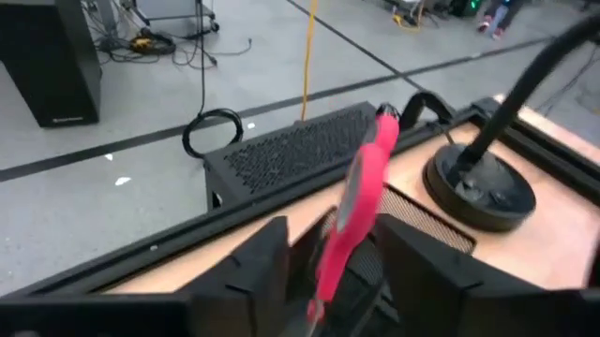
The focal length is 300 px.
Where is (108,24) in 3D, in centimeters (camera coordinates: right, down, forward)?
(-133.9, -101.6, 207.4)

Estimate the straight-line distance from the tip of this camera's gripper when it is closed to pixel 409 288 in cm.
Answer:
3.7

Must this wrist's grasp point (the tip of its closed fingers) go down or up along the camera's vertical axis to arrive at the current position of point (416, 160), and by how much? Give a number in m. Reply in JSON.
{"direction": "up", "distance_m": 0.034}

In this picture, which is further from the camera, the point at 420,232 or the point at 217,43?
the point at 217,43

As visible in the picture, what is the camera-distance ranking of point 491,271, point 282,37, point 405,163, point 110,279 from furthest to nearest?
point 282,37, point 405,163, point 110,279, point 491,271

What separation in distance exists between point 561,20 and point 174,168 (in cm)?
622.3

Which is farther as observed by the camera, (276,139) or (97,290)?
(276,139)

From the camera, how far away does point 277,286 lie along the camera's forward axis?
0.269 ft

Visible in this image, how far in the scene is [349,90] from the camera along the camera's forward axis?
7.313ft

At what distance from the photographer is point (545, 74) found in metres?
0.301

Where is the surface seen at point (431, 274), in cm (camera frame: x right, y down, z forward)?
(2.9, 2.3, 6.8)

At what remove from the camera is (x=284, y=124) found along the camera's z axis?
1.796 metres

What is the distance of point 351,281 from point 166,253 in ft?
0.483

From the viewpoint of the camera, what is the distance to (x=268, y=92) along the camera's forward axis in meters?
2.018

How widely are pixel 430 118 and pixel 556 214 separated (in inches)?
8.24

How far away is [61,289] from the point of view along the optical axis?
0.683 ft

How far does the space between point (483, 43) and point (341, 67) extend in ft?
7.261

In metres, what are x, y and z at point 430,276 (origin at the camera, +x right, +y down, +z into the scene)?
(0.029, 0.024, 0.068)

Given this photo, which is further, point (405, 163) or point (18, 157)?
point (18, 157)

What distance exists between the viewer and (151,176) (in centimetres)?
135.8

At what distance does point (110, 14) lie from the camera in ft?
6.738

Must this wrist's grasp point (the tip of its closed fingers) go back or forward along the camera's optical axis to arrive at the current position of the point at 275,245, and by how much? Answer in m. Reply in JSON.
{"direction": "back", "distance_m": 0.029}

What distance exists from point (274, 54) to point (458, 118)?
2170 mm

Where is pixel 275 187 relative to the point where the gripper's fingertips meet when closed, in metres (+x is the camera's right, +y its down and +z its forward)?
(-0.037, -0.003, 0.196)

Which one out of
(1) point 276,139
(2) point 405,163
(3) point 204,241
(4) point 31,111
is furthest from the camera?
(4) point 31,111

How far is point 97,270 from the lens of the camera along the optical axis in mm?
223

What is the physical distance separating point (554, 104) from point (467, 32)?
5.350 ft
